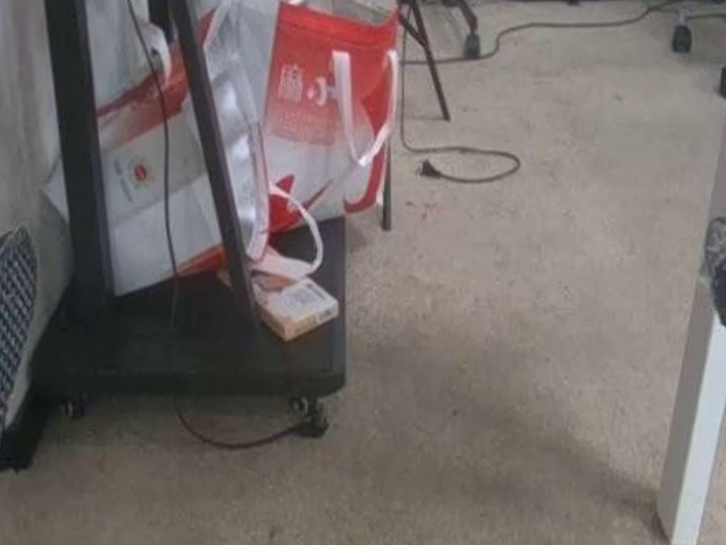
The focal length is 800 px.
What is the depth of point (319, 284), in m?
1.122
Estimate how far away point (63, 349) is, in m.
1.031
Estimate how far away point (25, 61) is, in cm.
98.4
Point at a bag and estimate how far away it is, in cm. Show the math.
Position in the image: (314, 35)
Edges: (249, 85), (397, 35)
Apparent span = √((397 - 249)² + (85 - 35)²) = 156 px
True span ≈ 22.7 cm
Distance from the camera = focal length × true span / apparent span = 800 × 22.7 / 156 = 116.4 cm
